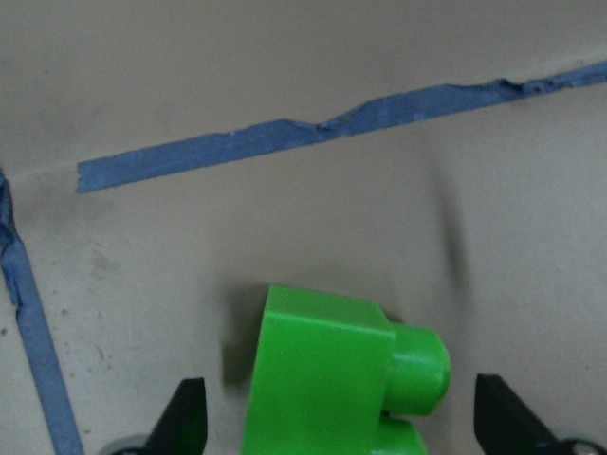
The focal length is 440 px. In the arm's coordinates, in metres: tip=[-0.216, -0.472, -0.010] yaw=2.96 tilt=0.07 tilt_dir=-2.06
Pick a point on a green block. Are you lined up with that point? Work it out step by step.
Green block: pixel (332, 380)
Where the gripper would land: (337, 386)
Offset right in the image ≈ -0.004 m
Offset up in the image ≈ 0.018 m
Image right, in the arm's axes = (cos(yaw), sin(yaw)) = (cos(2.96), sin(2.96)) = (-0.984, 0.181)
Image up, in the arm's axes = (-sin(yaw), cos(yaw)) = (-0.181, -0.984)
Move = offset right × image right + offset up × image up = -0.004 × (-0.984, 0.181) + 0.018 × (-0.181, -0.984) = (0.001, -0.018) m
Goal = tip + move = (-0.216, -0.472) + (0.001, -0.018) = (-0.215, -0.490) m
Distance to move = √(0.001² + (-0.018)²) = 0.018 m
Lined up (within 0.02 m)? 0.018 < 0.02, so yes
